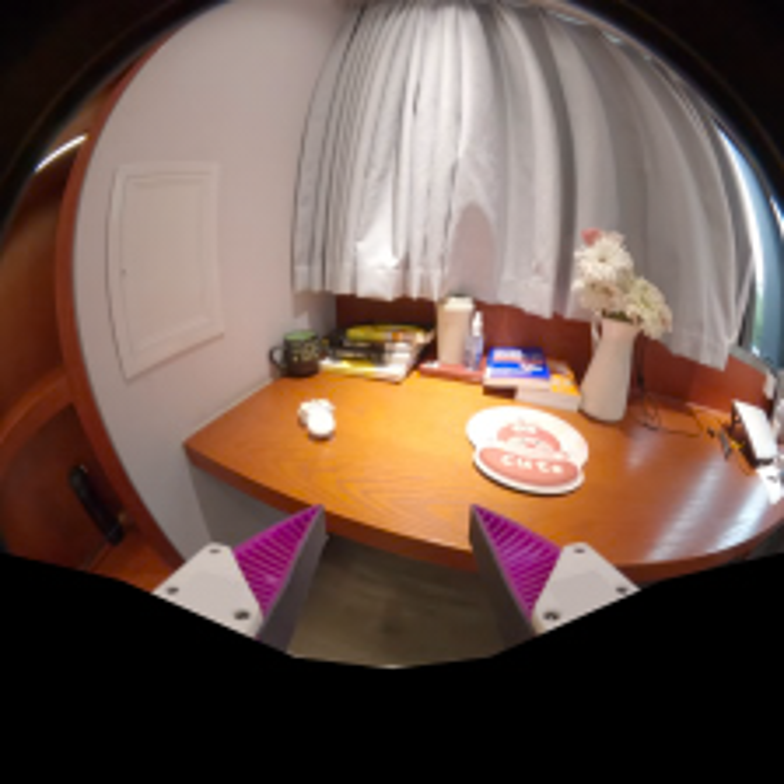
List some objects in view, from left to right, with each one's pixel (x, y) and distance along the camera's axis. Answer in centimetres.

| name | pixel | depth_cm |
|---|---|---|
| dark green mug | [302, 351] | 68.9 |
| book | [365, 334] | 76.4 |
| book | [372, 355] | 73.5 |
| book | [432, 369] | 72.2 |
| beige cup | [453, 313] | 67.9 |
| clear plastic bottle | [474, 344] | 67.9 |
| book | [509, 365] | 66.8 |
| red and white placemat | [516, 446] | 47.2 |
| book | [561, 393] | 57.9 |
| white vase | [607, 379] | 52.0 |
| white flower bouquet | [607, 285] | 42.7 |

